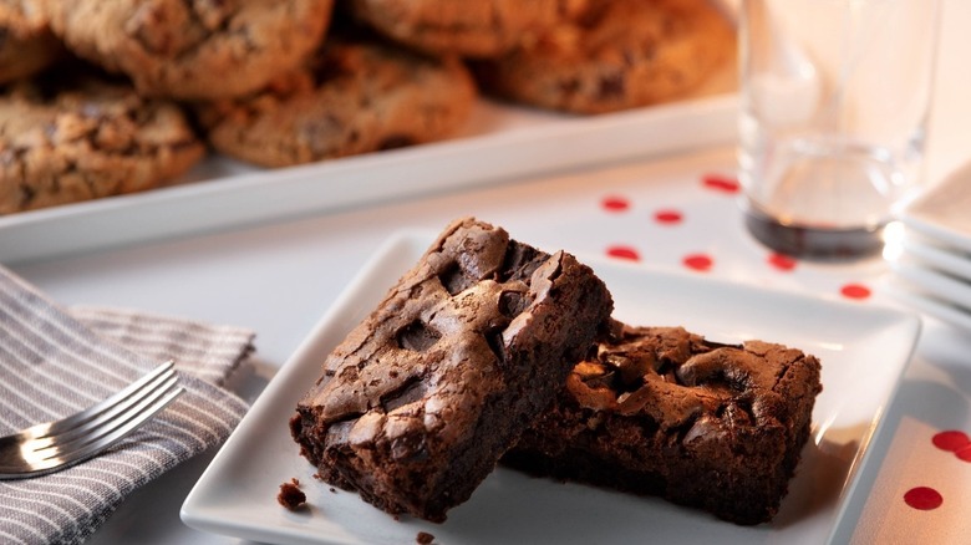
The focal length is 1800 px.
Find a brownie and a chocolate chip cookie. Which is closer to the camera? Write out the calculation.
Brownie: pixel (450, 371), depth: about 39.5 cm
Chocolate chip cookie: pixel (344, 106), depth: about 58.7 cm
Depths: 39.5 < 58.7
Answer: brownie
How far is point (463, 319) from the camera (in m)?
0.406
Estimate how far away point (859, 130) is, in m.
0.567
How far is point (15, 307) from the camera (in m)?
0.489
